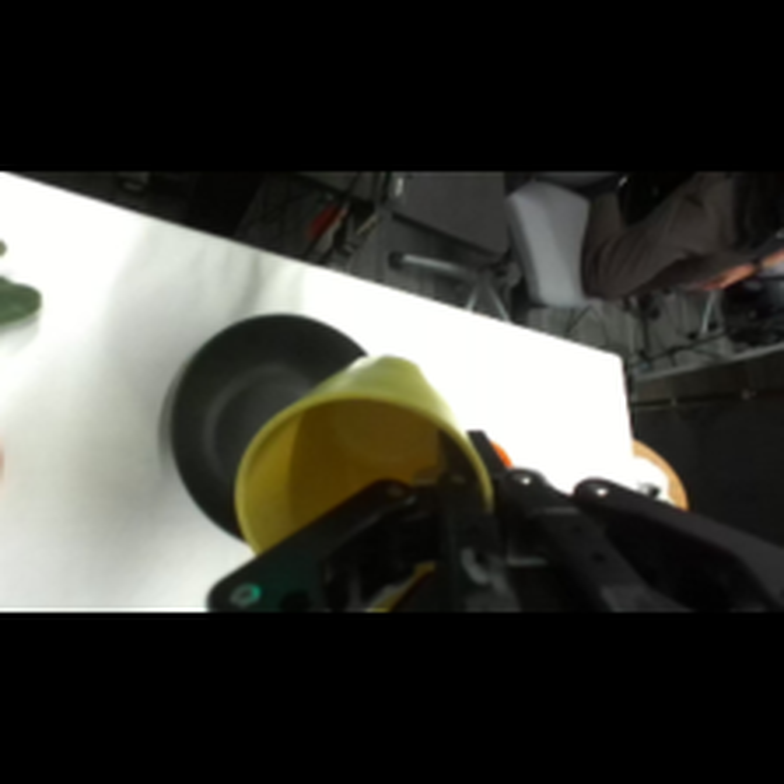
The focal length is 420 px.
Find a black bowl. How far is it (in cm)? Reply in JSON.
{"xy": [229, 393], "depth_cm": 33.9}
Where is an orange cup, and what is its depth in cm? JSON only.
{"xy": [659, 474], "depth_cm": 88.4}
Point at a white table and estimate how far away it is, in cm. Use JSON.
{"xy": [106, 351], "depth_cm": 30.8}
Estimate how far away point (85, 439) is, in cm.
29.2
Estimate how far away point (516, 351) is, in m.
0.562
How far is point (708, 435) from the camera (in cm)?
132.3
